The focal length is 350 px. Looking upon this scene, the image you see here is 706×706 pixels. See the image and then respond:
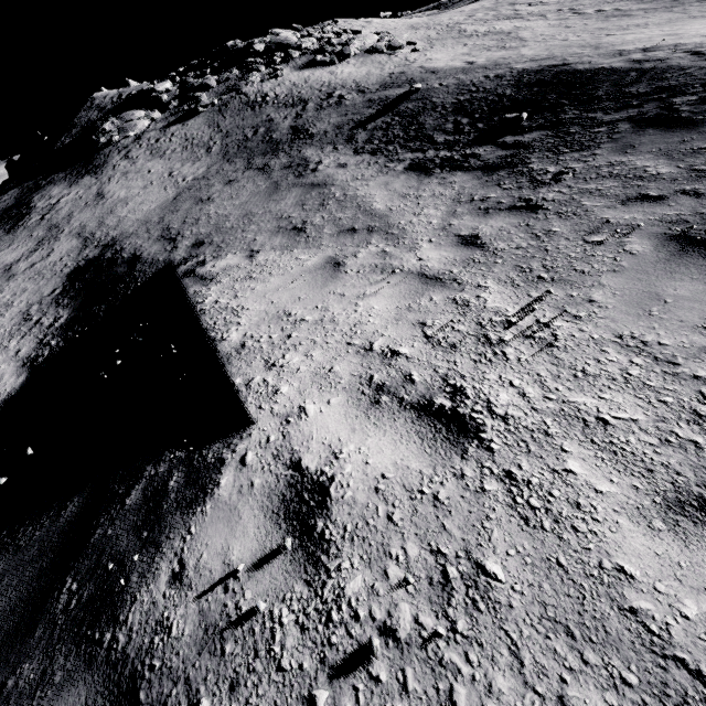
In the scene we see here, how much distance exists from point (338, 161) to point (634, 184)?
23.4 ft

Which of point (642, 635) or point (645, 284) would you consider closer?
point (642, 635)

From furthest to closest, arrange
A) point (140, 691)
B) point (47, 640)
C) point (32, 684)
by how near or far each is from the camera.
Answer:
1. point (47, 640)
2. point (32, 684)
3. point (140, 691)

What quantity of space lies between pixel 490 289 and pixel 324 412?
2.28 metres

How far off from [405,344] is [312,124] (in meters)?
13.2

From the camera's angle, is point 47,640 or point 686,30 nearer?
point 47,640

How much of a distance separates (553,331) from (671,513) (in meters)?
1.60

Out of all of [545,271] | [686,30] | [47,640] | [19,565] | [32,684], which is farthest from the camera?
[686,30]

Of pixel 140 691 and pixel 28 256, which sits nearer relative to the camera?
pixel 140 691

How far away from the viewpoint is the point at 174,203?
11.2 meters

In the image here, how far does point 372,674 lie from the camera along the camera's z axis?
4.73ft

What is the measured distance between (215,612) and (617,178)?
6442 mm

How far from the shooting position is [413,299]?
12.5 ft

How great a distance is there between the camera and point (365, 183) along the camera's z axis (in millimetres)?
7750

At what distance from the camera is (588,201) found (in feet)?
15.1

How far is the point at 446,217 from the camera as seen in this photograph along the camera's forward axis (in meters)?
5.66

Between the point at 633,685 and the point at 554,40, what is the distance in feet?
68.9

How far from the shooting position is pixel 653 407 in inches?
84.7

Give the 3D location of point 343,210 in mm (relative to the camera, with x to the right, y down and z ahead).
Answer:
(-187, -2849, 7039)

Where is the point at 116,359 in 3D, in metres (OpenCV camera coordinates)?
(-3.84, 0.10, 5.72)

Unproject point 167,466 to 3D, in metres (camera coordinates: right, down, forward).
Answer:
(-1.47, 0.89, 2.79)

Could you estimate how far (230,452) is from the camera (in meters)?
2.51

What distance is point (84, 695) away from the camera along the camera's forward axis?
5.41ft
